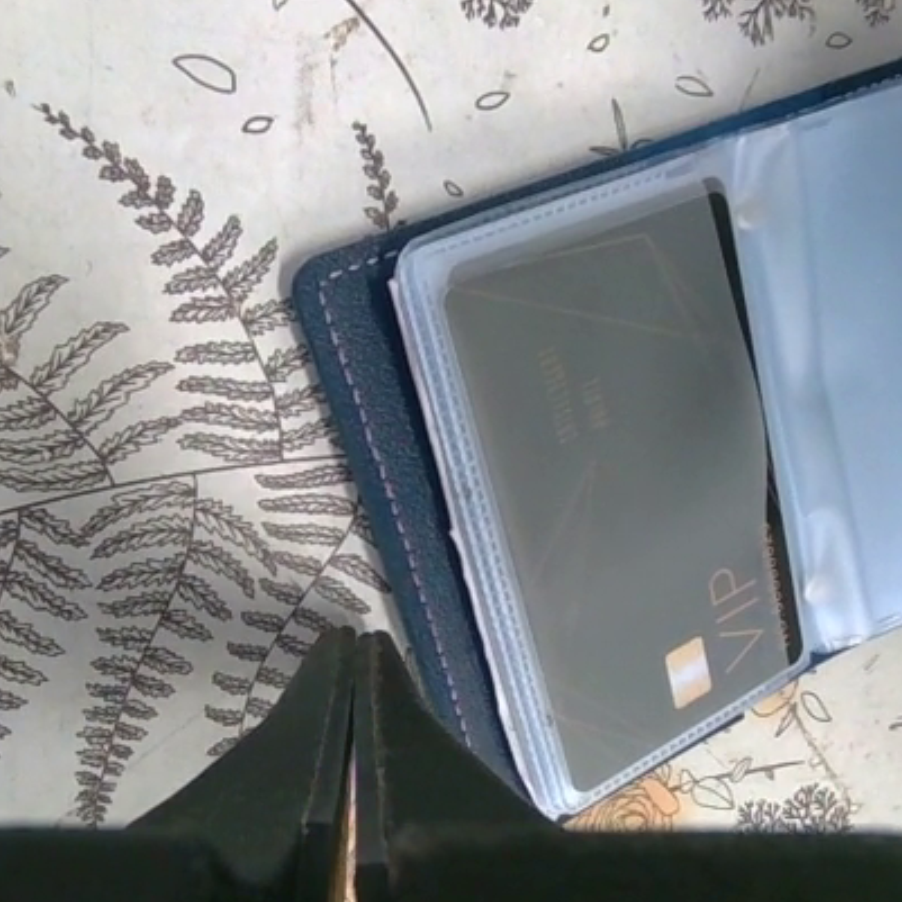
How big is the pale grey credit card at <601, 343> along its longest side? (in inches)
My estimate is 3 inches.
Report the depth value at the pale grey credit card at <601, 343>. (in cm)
15 centimetres from the camera.
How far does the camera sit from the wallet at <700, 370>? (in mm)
It's 155 millimetres away.
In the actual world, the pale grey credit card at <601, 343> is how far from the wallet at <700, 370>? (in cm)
Straight line: 2 centimetres.
